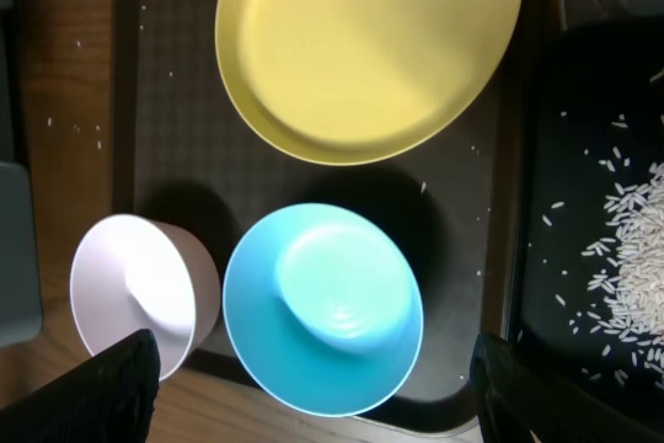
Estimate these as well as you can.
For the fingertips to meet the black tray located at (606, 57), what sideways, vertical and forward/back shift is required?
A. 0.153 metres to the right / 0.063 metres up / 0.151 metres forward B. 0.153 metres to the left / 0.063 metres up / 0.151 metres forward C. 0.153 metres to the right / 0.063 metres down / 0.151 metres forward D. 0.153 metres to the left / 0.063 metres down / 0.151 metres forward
A. 0.153 metres to the right / 0.063 metres up / 0.151 metres forward
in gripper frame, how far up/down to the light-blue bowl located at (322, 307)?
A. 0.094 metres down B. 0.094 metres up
A. 0.094 metres down
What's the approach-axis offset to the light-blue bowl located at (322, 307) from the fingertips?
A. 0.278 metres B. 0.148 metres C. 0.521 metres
B. 0.148 metres
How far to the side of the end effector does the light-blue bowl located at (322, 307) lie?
0.008 metres to the right.
